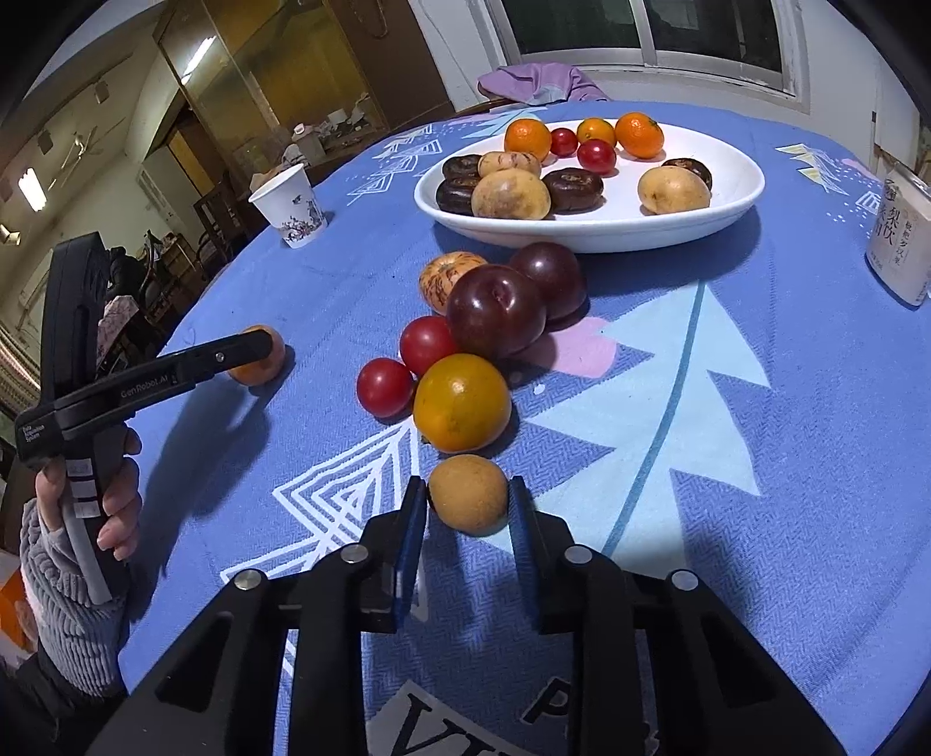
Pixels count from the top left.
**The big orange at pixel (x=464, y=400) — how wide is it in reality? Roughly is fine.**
around 0.04 m

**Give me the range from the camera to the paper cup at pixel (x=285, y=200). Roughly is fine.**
around 0.30 m

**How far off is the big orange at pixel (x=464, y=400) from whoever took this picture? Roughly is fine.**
around 0.12 m

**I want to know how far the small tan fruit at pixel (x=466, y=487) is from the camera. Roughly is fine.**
around 0.11 m

